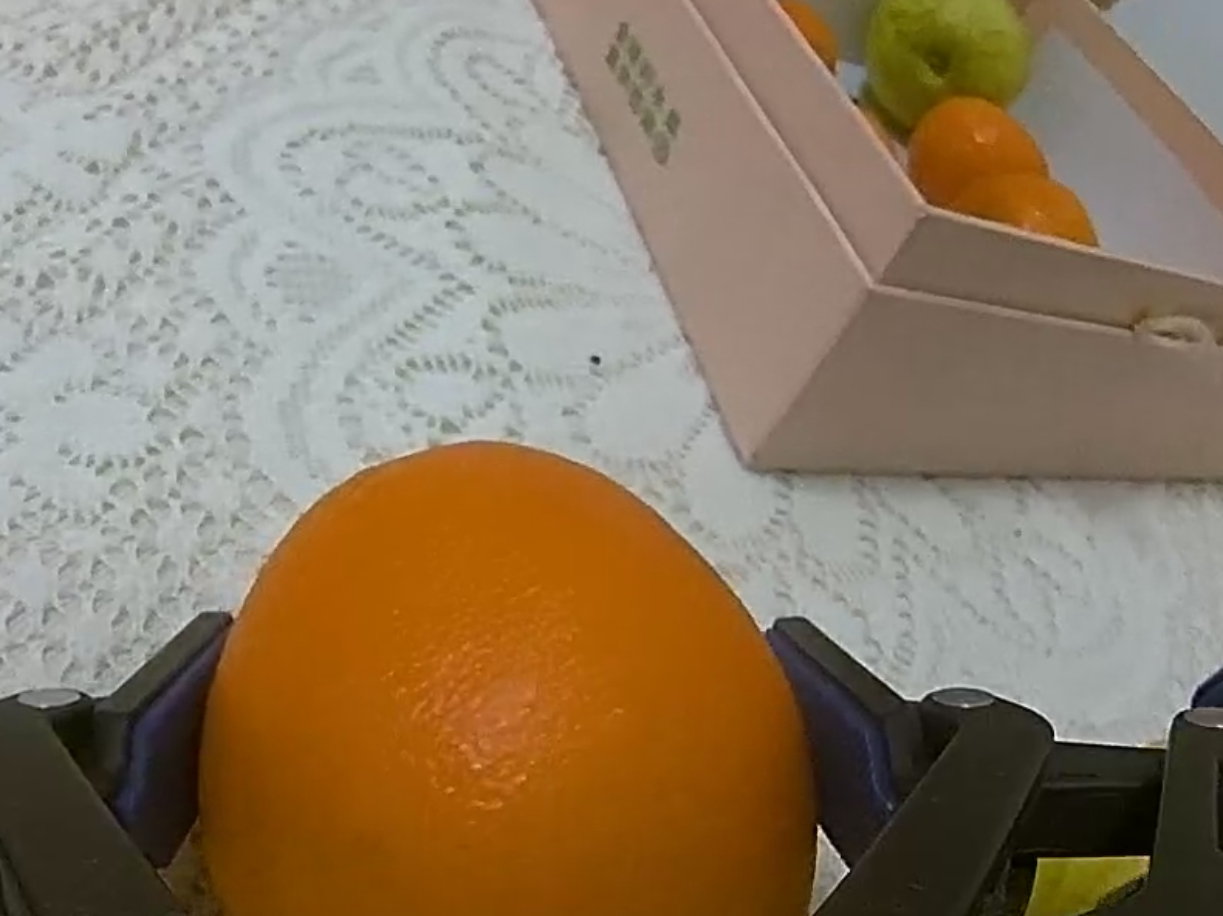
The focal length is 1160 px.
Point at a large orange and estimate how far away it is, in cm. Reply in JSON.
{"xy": [507, 723], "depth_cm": 9.2}
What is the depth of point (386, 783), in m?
0.09
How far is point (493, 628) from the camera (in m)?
0.10
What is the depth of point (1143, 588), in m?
0.25
